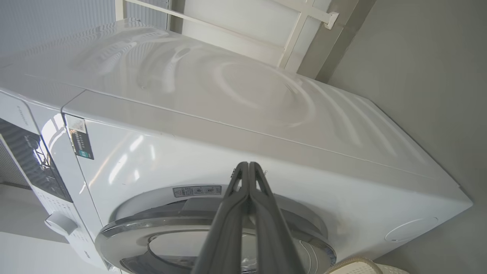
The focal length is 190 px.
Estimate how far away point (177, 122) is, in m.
0.240
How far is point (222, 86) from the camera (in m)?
0.353
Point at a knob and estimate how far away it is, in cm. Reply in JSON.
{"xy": [61, 225], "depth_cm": 34.9}
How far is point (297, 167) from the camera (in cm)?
24.8
